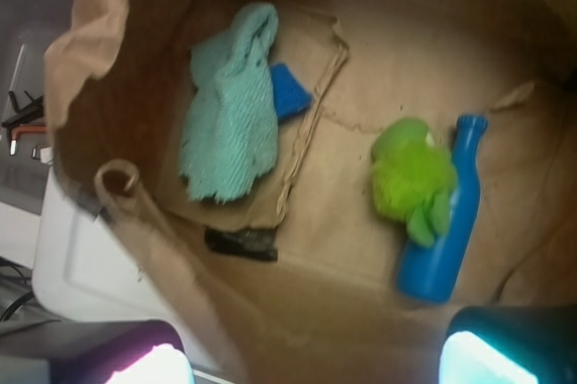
For the green animal to come early in a sideways sweep across the picture, which side should the sweep start on, left or right? right
If the image is read out row by row starting from the top, is the green animal reached before the blue bottle seen at (427,275)? yes
If a scanner read this picture from top to bottom, which of the green animal or the blue bottle seen at (427,275) would get scanned last? the blue bottle
